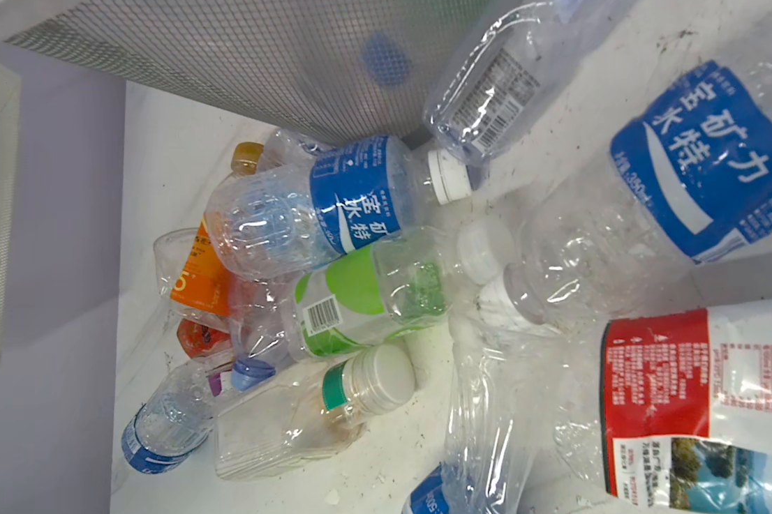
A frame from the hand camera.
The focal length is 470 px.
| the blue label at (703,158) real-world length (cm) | 6.3 |
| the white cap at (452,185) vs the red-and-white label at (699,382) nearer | red-and-white label |
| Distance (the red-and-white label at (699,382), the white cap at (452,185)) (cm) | 16.9 |
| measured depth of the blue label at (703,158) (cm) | 16.2 |
